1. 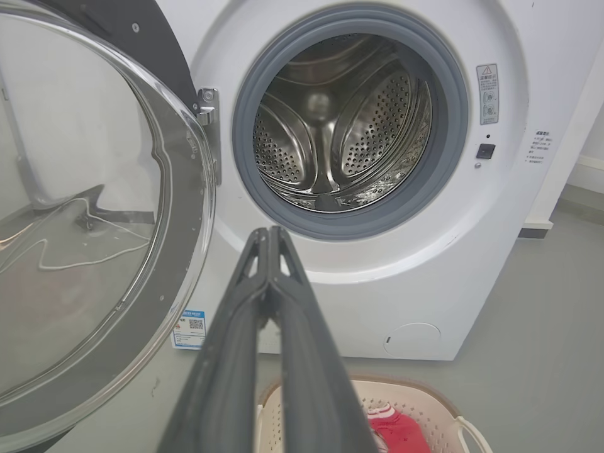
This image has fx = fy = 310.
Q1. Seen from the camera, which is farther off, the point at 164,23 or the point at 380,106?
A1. Between the point at 380,106 and the point at 164,23, the one that lies farther from the camera is the point at 380,106.

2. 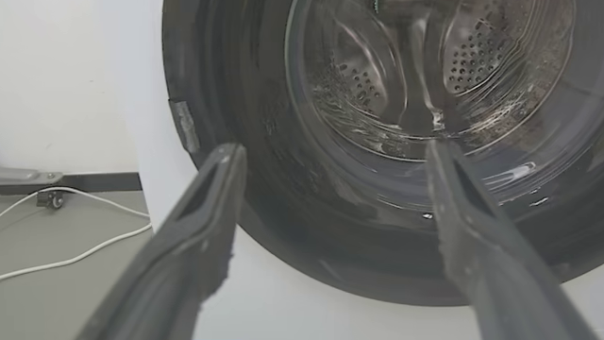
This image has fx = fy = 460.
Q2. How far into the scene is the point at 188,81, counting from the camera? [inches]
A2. The point at 188,81 sits 15.0 inches from the camera.

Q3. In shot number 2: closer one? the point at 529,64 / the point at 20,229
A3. Of the point at 529,64 and the point at 20,229, the camera is closer to the point at 529,64.

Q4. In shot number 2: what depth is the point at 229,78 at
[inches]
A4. From the lens, the point at 229,78 is about 15.2 inches away.

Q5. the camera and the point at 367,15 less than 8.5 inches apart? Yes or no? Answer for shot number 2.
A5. no

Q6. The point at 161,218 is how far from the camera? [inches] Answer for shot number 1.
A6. The distance between the lens and the point at 161,218 is 12.7 inches.

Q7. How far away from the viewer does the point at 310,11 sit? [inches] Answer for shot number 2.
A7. The estimated depth of the point at 310,11 from the camera is 15.7 inches.

